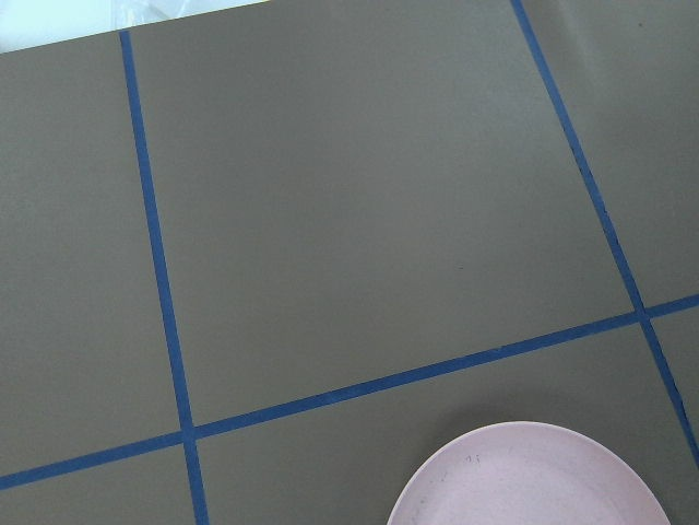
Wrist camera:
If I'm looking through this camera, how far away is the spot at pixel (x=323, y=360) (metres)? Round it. The camera is 0.43 metres from the spot at pixel (x=323, y=360).
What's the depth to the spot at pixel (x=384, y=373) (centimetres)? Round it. Roughly 43 centimetres from the viewpoint.
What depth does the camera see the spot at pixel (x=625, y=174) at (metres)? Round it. Around 0.48 metres.
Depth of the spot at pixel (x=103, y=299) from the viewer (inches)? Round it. About 17 inches from the camera.
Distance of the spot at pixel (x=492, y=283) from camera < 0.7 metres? yep
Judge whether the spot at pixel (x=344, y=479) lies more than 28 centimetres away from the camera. yep
